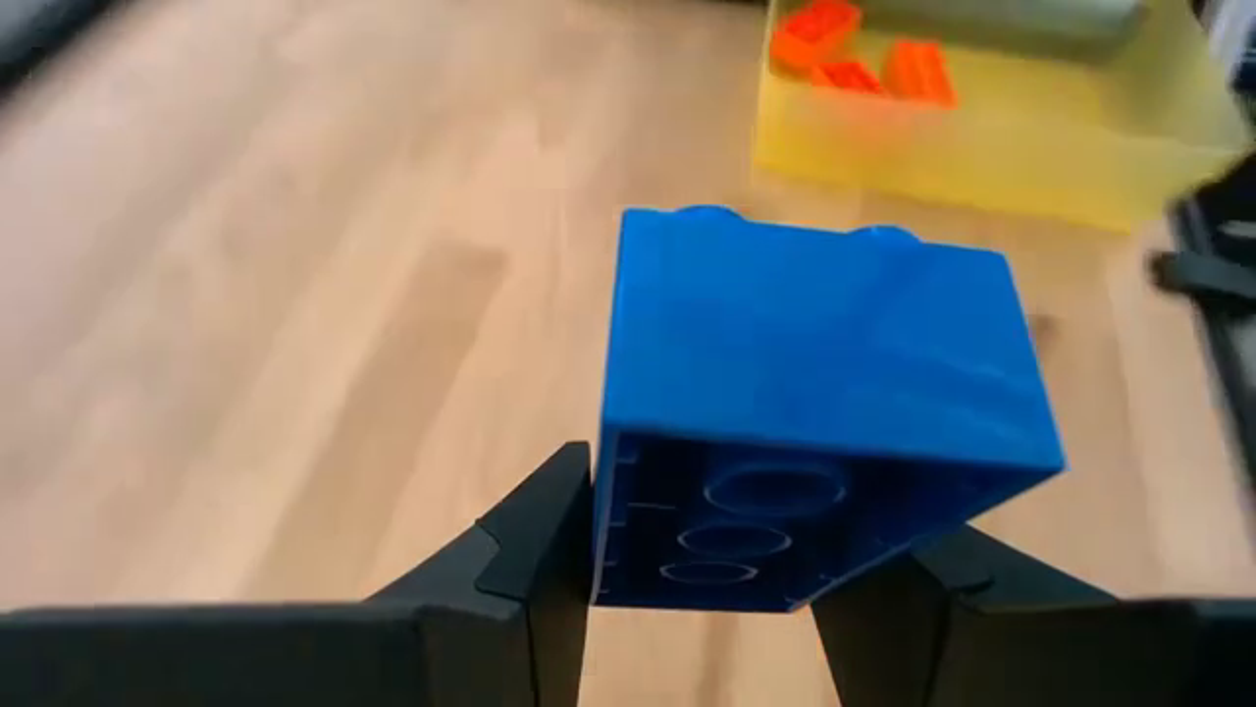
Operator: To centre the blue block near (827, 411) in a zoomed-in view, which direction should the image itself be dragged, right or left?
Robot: left
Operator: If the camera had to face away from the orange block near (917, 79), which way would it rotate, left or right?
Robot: left
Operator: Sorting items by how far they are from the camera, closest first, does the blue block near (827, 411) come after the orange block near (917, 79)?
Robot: no
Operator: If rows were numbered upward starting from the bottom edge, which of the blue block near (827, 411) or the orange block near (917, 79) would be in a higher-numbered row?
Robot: the orange block
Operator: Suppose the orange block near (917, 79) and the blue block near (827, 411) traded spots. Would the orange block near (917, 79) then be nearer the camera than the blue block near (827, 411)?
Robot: yes
